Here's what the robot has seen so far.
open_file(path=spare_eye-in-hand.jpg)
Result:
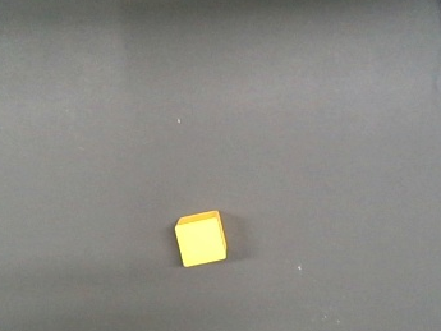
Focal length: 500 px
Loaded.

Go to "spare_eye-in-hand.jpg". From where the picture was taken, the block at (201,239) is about 56.6 cm away.
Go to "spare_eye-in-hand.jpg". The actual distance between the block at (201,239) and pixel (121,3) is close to 29.6 cm.
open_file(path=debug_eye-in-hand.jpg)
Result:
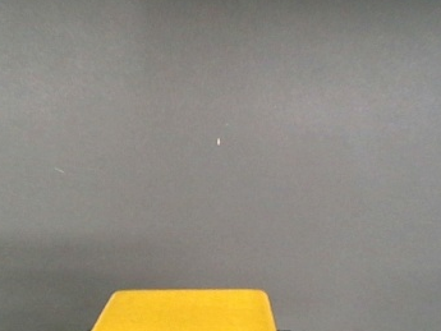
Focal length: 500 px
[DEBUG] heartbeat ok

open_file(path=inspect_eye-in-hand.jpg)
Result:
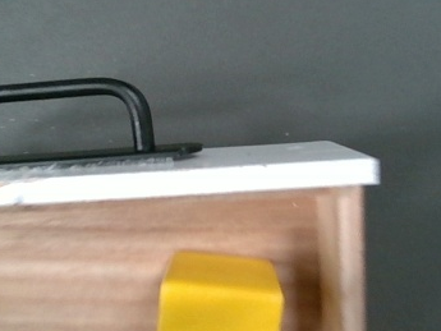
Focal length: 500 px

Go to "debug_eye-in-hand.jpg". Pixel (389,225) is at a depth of 39.6 cm.
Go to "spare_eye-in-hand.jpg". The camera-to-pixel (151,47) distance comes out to 59.9 cm.
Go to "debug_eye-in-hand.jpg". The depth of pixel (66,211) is 39.0 cm.
